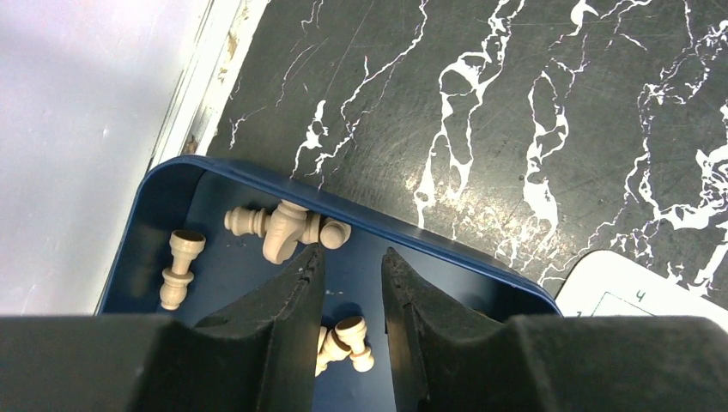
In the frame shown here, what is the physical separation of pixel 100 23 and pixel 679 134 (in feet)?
0.954

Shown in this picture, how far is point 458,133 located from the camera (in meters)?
0.197

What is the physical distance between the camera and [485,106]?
0.195 meters

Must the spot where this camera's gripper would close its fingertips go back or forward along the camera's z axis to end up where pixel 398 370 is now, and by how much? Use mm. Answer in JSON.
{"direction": "back", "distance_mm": 56}

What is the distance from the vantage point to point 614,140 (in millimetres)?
195

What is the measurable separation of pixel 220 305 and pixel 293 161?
0.294 ft

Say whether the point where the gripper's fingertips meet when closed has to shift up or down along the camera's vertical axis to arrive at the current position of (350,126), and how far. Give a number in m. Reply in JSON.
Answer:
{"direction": "up", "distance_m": 0.062}

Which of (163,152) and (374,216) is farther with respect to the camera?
(163,152)

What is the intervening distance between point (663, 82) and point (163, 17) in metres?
0.267

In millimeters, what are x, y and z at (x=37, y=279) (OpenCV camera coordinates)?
(-170, 37, 195)

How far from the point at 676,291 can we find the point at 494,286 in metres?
0.100

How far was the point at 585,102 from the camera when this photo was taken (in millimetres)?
193

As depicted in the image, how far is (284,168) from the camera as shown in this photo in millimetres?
200

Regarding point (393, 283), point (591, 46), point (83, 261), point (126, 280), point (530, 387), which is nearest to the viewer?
point (530, 387)

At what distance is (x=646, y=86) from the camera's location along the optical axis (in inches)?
7.56

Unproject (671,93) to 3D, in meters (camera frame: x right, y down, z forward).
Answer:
(0.165, -0.061, 0.192)

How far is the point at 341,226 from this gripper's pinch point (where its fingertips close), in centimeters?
3.2

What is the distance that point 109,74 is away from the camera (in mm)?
182

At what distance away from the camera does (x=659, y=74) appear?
19.1 cm

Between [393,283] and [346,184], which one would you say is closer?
[393,283]

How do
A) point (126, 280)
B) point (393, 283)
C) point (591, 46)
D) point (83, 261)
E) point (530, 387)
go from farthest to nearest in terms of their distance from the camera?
point (83, 261), point (591, 46), point (126, 280), point (393, 283), point (530, 387)

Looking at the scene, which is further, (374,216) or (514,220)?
(514,220)

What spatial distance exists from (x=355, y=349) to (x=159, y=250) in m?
0.112

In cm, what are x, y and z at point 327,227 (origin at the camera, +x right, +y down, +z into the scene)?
(-1.4, 0.8, 17.8)

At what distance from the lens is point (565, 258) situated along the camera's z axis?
7.90 inches

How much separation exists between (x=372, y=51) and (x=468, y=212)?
0.326 ft

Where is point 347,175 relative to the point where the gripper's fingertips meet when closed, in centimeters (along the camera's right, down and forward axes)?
(-0.3, -3.6, 5.1)
